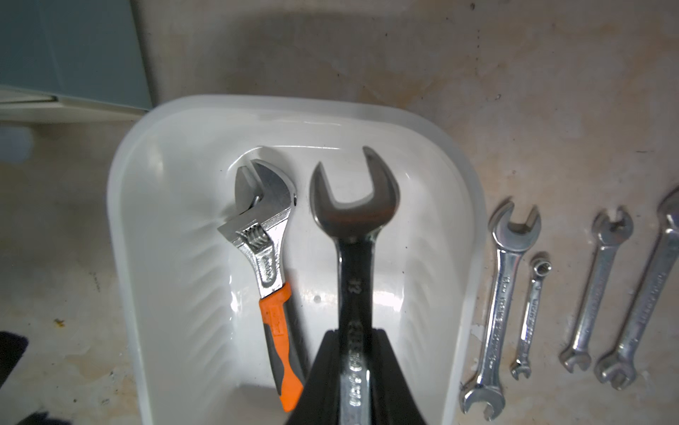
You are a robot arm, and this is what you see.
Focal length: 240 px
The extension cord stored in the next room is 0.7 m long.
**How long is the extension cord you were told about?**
The extension cord is 0.7 m long.

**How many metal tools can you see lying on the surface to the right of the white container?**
Four metal tools

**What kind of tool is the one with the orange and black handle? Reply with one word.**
Wrench

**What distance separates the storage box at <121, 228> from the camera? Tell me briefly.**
From the lens, the storage box at <121, 228> is about 10.2 cm away.

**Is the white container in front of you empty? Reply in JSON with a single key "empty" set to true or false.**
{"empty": false}

